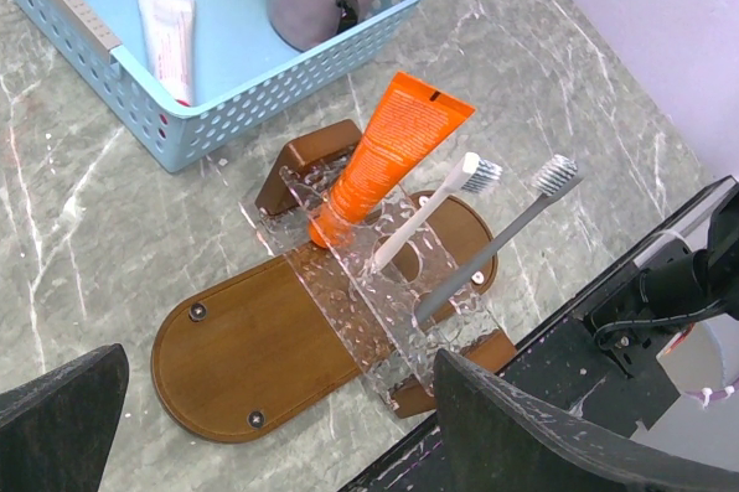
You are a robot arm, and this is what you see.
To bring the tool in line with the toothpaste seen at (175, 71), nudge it left.
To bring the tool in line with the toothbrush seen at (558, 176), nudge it right.
